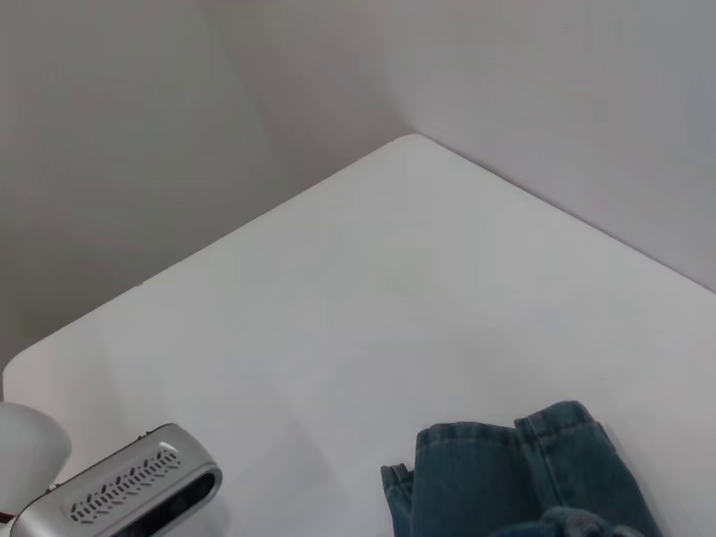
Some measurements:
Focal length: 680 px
Please estimate how far the spot at pixel (x=103, y=171) lies from the spot at pixel (x=451, y=220). (Unit: centimetres)
Roughly 78.6 centimeters.

Say how far the spot at pixel (x=294, y=319) is from the spot at pixel (x=521, y=358). (Unit: centimetres)
Roughly 24.5 centimeters.

Compare the depth of the spot at pixel (x=521, y=358) and the spot at pixel (x=180, y=341); which is closer to the camera?
The spot at pixel (x=521, y=358).

Given the spot at pixel (x=332, y=303) and the spot at pixel (x=218, y=272), return the one closer to the camera.
The spot at pixel (x=332, y=303).

